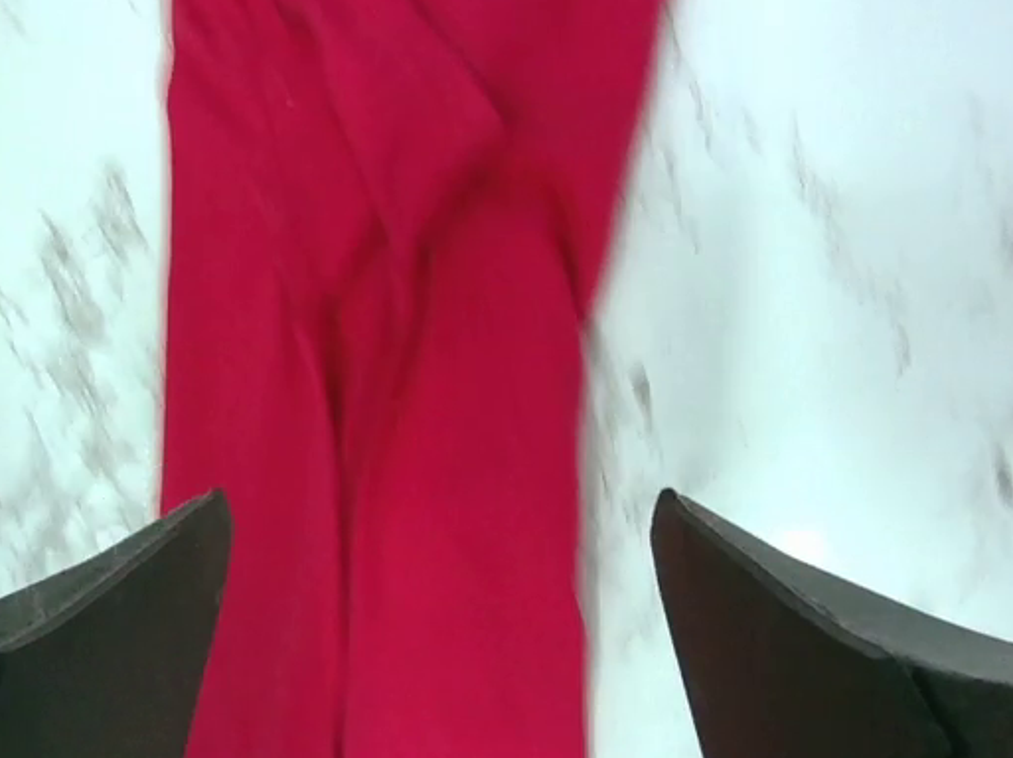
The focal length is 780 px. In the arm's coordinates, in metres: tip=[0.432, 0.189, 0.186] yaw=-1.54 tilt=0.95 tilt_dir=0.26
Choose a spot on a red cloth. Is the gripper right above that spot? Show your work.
Red cloth: at (401, 107)
Where the gripper would land: (571, 475)
Error right in the picture ~ -0.064 m
Error up in the picture ~ 0.152 m
Picture right, in the arm's axes = (cos(yaw), sin(yaw)) = (cos(-1.54), sin(-1.54)) = (0.031, -1.000)
Picture up, in the arm's axes = (-sin(yaw), cos(yaw)) = (1.000, 0.031)
Move = error right * picture right + error up * picture up = -0.064 * (0.031, -1.000) + 0.152 * (1.000, 0.031) = (0.150, 0.069) m
New position = tip + move = (0.432, 0.189) + (0.150, 0.069) = (0.582, 0.258) m
Distance to move = sqrt(0.150**2 + 0.069**2) = 0.165 m
Lined up (within 0.02 m)? 0.165 >= 0.02, so no
